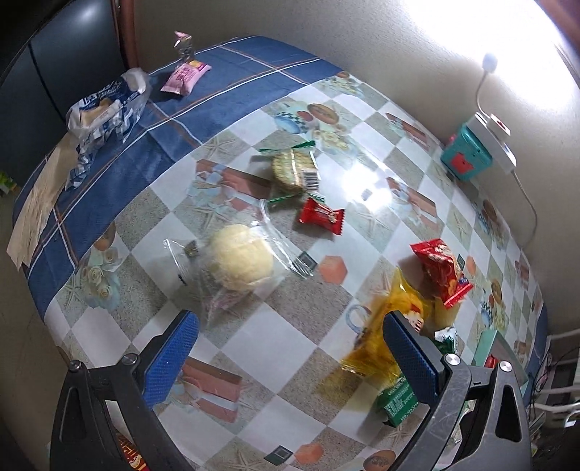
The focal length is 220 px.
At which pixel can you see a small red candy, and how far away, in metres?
(321, 216), 0.221 metres

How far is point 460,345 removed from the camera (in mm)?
223

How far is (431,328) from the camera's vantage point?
0.22 meters

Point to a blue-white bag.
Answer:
[105, 105]

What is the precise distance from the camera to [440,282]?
202 millimetres

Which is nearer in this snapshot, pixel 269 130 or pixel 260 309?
pixel 260 309

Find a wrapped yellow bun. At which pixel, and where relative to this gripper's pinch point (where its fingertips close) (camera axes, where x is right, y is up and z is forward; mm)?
(241,257), offset (-36, 28, 37)

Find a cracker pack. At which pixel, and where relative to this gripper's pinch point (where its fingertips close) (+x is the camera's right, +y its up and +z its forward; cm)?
(292, 172), offset (0.4, 11.5, 9.3)

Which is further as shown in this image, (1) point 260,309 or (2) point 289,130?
(2) point 289,130

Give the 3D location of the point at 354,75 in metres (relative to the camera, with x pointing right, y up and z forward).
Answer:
(0.143, 0.378, 0.361)

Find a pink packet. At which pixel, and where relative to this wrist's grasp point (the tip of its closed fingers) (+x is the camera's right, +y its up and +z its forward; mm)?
(185,76), offset (-160, 301, 108)

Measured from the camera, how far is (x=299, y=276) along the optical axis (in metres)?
0.21

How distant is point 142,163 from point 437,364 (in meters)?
0.32

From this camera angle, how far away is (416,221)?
10.37 inches

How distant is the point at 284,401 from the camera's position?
0.17m

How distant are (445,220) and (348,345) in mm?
241

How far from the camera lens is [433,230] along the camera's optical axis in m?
0.27

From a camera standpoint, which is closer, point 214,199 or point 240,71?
point 214,199

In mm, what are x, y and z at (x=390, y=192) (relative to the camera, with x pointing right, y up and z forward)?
(135, 75, 269)

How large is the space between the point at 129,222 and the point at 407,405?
35.4 cm

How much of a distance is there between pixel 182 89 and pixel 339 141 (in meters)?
0.25

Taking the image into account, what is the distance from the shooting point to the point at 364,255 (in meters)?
0.23
